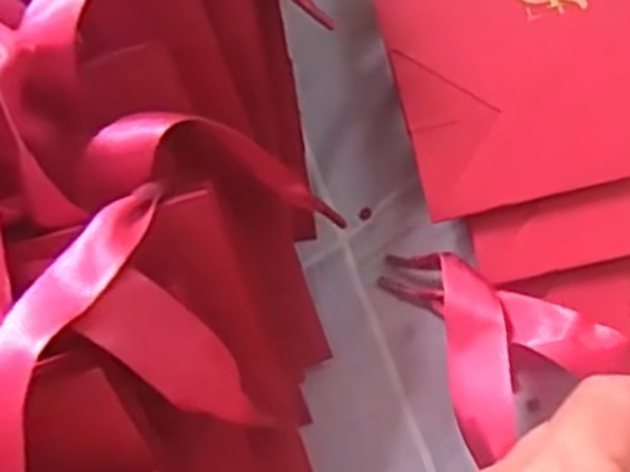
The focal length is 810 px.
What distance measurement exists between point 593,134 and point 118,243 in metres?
0.164

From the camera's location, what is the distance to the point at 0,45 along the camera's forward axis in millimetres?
216

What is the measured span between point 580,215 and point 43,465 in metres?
0.181

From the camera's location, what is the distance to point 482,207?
0.280 meters

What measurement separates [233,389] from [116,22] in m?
0.109

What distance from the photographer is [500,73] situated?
0.292 meters

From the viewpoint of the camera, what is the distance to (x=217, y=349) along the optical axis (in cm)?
22.4

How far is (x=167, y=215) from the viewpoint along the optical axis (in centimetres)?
22.3

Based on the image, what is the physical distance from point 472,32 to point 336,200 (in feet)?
0.278

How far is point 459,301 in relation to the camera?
267 mm

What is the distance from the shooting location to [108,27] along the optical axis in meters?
0.244

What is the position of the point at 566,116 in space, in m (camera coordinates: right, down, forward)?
(0.091, -0.043, 0.282)

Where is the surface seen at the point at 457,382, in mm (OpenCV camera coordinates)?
(47, 47, 259)

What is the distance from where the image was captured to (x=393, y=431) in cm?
29.0

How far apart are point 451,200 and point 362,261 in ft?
0.155

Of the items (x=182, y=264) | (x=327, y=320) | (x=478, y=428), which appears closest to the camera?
(x=182, y=264)

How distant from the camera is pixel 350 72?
13.68 inches

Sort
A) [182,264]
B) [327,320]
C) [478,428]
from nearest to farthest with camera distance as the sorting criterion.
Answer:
[182,264] < [478,428] < [327,320]

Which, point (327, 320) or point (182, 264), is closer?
point (182, 264)

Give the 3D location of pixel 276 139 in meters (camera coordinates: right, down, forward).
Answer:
(-0.012, -0.033, 0.284)

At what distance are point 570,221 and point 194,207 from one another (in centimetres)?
13.1

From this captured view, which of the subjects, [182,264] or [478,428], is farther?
[478,428]
